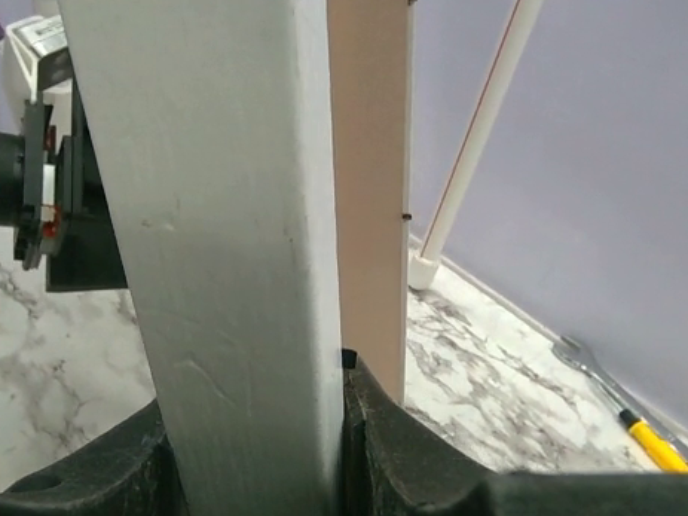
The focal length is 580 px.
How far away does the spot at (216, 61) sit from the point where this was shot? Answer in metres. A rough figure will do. 0.07
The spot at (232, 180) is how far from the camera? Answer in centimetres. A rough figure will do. 7
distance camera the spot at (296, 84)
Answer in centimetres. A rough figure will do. 7
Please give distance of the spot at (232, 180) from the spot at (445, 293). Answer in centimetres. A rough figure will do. 69
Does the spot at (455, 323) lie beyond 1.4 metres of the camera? No.
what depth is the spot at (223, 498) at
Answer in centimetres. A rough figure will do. 9
